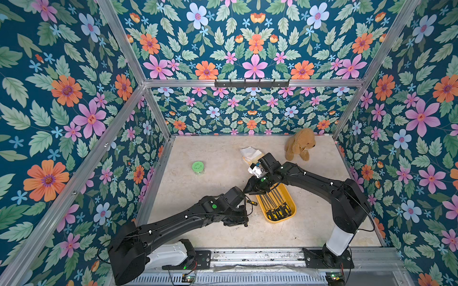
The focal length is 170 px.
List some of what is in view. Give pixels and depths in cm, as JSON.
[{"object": "file tool two", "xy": [283, 208], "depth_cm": 88.6}, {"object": "file tool seven", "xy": [268, 211], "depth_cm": 87.7}, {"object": "yellow plastic storage box", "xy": [289, 202], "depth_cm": 88.5}, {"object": "file tool one", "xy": [286, 207], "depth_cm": 88.7}, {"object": "file tool five", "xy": [274, 210], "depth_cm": 87.7}, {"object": "file tool six", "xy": [272, 211], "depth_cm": 87.7}]
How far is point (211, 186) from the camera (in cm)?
99.1
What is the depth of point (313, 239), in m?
0.81
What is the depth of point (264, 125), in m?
1.21
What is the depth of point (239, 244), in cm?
79.8
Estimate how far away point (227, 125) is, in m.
1.21
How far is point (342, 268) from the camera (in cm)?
72.8
